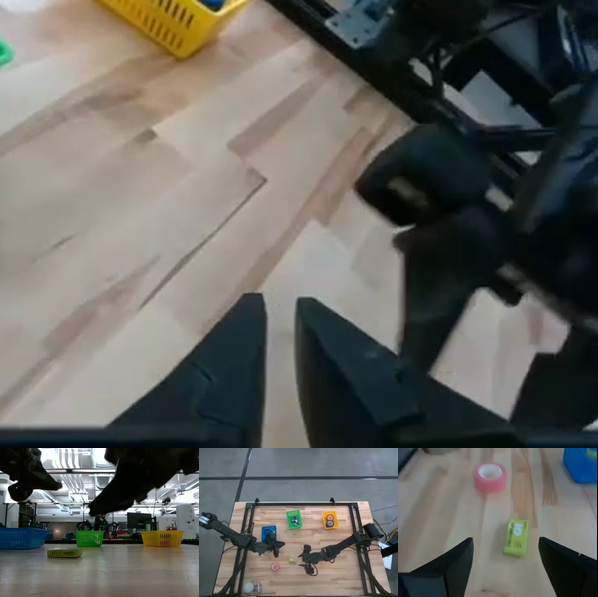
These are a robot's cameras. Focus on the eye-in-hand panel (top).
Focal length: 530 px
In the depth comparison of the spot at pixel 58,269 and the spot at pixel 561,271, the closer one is the spot at pixel 561,271.
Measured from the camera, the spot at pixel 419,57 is 27 in away.
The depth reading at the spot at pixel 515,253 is 9 in.
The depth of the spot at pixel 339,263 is 19 in.
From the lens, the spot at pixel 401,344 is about 10 in away.
